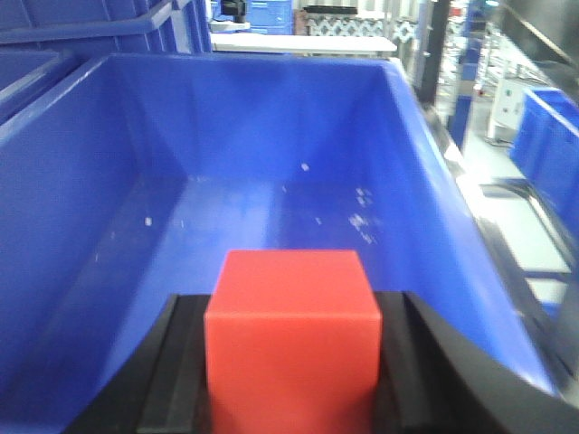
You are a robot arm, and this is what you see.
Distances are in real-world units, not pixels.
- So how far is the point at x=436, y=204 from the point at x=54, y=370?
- About 32.7 cm apart.
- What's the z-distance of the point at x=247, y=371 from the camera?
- Somewhere near 8.3 cm.
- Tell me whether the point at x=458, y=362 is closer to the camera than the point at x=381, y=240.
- Yes.
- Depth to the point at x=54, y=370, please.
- Estimated at 37.1 cm.
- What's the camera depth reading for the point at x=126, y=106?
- I'd estimate 51.1 cm.
